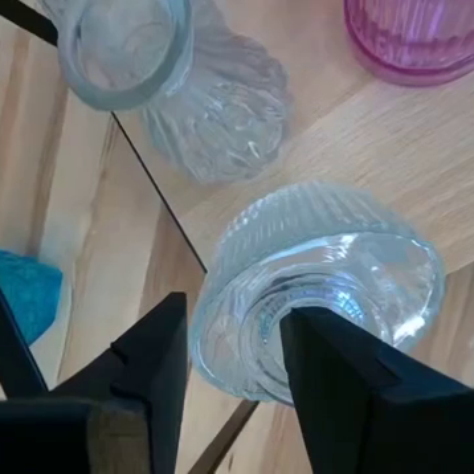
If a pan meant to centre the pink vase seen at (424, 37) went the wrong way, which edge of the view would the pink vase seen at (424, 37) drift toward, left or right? Right
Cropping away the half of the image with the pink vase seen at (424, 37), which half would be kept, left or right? Left
